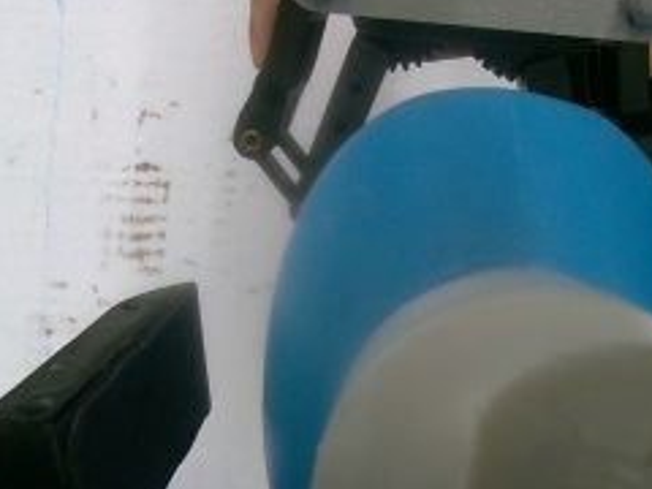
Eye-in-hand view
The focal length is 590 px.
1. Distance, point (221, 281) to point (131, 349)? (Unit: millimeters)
318 mm
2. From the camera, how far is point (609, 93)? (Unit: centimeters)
13.8 cm
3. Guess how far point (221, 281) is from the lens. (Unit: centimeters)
39.3 cm
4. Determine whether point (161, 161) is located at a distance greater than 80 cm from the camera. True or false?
False
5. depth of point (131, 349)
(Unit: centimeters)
7.8 cm
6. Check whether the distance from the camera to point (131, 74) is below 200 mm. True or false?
False
